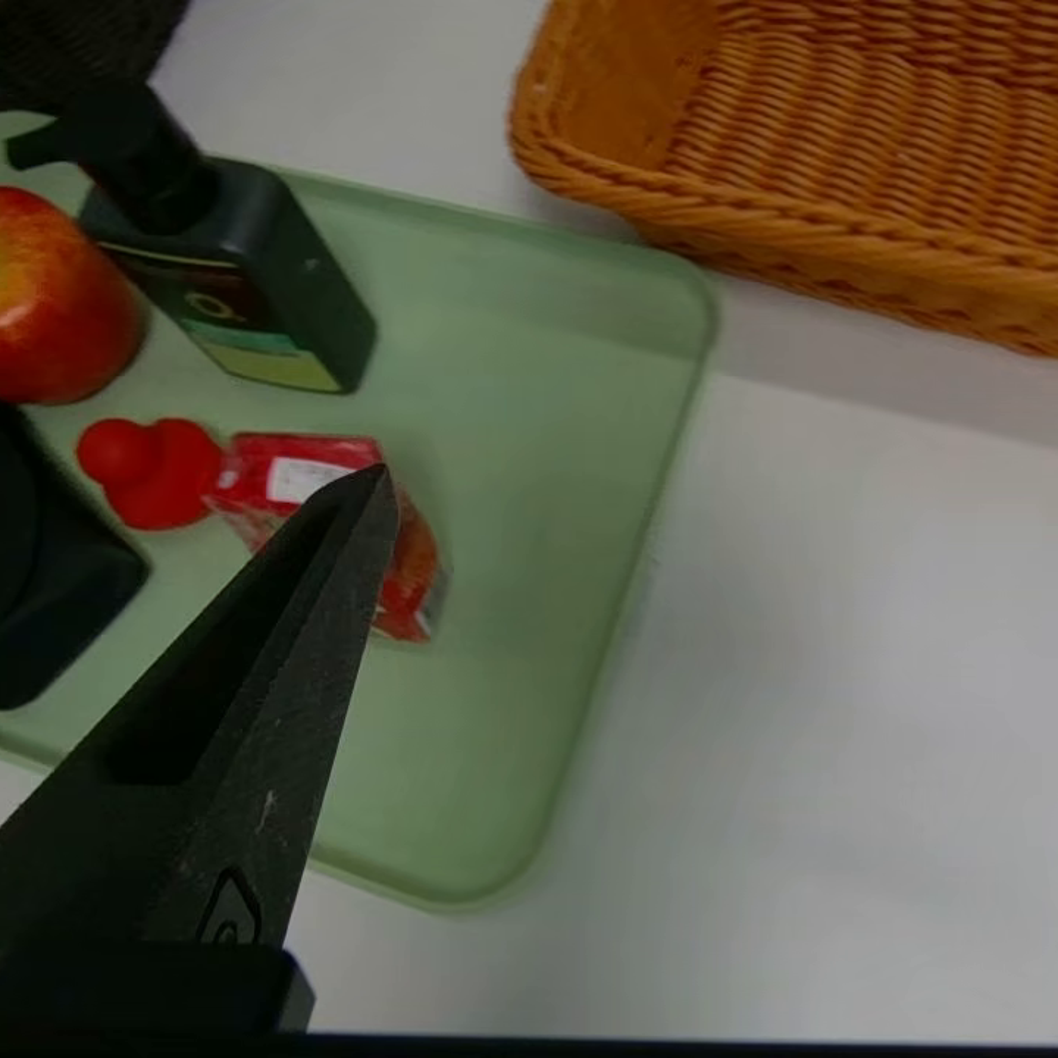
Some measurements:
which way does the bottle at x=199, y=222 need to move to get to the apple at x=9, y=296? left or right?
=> Left
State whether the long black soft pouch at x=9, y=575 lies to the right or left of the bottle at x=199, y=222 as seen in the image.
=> Left
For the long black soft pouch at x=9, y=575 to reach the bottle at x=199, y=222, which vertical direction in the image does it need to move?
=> Up
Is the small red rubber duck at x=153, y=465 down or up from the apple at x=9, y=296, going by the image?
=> Down
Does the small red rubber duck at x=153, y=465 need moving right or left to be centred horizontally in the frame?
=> Right
